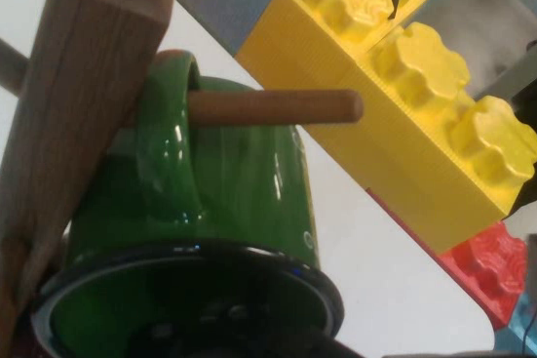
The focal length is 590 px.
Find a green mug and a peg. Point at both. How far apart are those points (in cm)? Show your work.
Green mug: at (226, 193), depth ~ 16.7 cm
Peg: at (275, 107), depth ~ 15.1 cm
Difference in the image plane ~ 2.7 cm
Depth difference = 16.7 - 15.1 = 1.6 cm
Distance = sqrt(difference in the image plane**2 + depth difference**2) = sqrt(2.7**2 + 1.6**2) = 3.1 cm
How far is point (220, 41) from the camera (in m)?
0.921
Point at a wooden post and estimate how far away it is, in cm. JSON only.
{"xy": [80, 124], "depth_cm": 14.3}
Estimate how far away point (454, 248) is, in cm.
95.2
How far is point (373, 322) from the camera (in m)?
0.496
